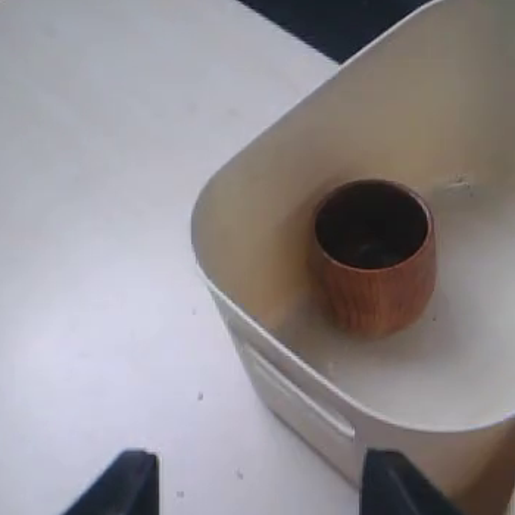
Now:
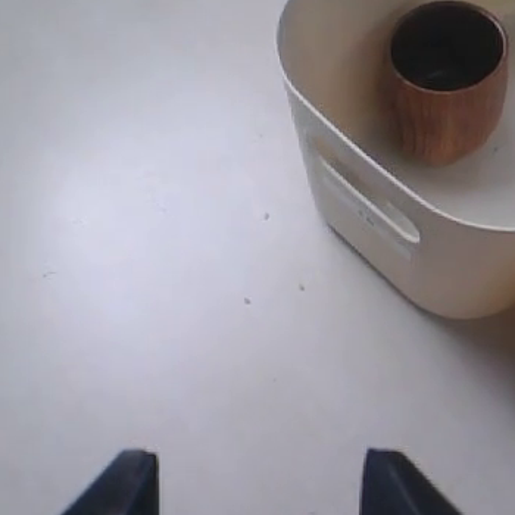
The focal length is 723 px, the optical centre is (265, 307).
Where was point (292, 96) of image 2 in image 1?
[210, 289]
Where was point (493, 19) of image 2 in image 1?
[415, 196]
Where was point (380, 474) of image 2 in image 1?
on the gripper
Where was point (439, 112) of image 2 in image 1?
[370, 289]
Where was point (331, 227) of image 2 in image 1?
[271, 409]
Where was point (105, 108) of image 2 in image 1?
[28, 291]
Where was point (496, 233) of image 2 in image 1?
[436, 434]
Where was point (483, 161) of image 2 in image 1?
[422, 332]
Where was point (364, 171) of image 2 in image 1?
[289, 365]
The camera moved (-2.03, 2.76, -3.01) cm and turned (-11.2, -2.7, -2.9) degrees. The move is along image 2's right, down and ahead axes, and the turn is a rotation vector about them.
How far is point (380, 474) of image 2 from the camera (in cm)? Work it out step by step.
Match in image 1: it moves with the camera, so can't triangulate
Estimated depth ≈ 10.6 cm
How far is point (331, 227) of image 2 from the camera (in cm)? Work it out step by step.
Match in image 1: (271, 409)
Lens distortion: small
Without the rotation = (271, 409) rotated by (11.2, 2.7, 2.9) degrees = (303, 268)
Disparity in y = 268 − 227 = 41 px
Pixels from centre = 268 − 307 = -39 px
Depth = (focal length × move down − pixels from centre × move ahead) / disparity = (723 × 2.76 − (-39) × (-3.01)) / 41 = (1995.48 − 117.39) / 41 = 1878.09 / 41 = 45.8 cm
